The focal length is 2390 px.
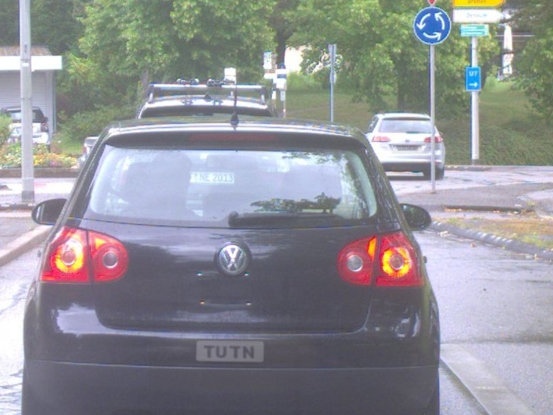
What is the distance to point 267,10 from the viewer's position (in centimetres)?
7186

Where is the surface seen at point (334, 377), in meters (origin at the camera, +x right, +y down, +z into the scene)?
(0.22, 0.64, 9.11)

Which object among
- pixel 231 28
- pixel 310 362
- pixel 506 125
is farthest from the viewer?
pixel 506 125

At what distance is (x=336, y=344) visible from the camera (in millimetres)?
9226

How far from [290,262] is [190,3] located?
64564 millimetres

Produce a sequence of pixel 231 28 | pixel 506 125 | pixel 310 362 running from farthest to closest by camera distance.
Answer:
pixel 506 125
pixel 231 28
pixel 310 362

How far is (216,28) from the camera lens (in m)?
71.7

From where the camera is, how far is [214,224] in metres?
10.9

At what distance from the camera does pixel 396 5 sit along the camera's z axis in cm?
7516

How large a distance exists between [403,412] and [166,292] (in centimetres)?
102

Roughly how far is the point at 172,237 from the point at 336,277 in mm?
657

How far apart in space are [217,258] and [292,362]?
19.3 inches

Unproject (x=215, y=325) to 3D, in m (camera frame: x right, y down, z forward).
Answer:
(-0.23, 0.45, 9.18)

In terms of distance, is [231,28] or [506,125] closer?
[231,28]

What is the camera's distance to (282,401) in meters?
9.12

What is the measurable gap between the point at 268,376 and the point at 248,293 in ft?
1.08

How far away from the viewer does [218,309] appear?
9.20 m

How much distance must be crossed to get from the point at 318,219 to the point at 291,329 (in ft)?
1.57

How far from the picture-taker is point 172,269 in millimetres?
9251

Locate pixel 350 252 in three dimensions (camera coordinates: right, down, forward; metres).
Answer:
(0.28, 0.17, 9.24)

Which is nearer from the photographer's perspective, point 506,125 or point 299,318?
point 299,318

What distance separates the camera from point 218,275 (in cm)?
921
